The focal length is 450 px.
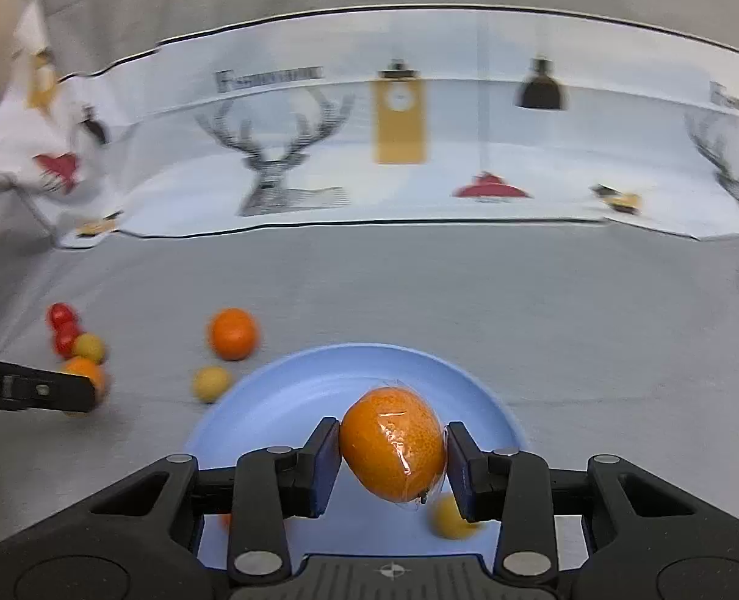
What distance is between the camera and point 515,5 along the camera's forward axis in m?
0.432

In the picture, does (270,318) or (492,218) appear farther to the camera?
(492,218)

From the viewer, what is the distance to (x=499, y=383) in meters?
0.304

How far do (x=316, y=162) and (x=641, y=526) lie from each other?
0.544 metres

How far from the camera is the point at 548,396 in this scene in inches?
11.47

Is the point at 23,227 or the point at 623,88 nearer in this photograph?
the point at 23,227

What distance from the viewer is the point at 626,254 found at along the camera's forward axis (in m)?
0.389

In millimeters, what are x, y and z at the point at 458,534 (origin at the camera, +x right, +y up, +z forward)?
(46, -123, 215)

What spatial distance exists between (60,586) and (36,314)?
1.538ft

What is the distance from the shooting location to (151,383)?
328 millimetres

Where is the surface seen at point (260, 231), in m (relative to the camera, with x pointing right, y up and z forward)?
(-0.115, 0.072, 0.467)

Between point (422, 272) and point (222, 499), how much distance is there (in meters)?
0.327

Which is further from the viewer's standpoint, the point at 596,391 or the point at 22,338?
the point at 22,338

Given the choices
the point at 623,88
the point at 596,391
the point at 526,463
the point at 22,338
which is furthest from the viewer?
the point at 623,88

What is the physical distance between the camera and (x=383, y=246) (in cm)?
42.7

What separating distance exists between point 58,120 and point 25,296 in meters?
0.220

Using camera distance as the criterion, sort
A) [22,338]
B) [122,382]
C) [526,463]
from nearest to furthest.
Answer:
[526,463] → [122,382] → [22,338]

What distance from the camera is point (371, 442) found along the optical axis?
0.129 m

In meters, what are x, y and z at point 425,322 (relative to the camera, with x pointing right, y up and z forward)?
(0.043, -0.018, 0.353)

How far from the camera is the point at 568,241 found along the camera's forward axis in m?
0.409

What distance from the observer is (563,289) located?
1.196ft

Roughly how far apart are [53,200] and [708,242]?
2.503 feet

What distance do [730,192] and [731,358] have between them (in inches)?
13.28
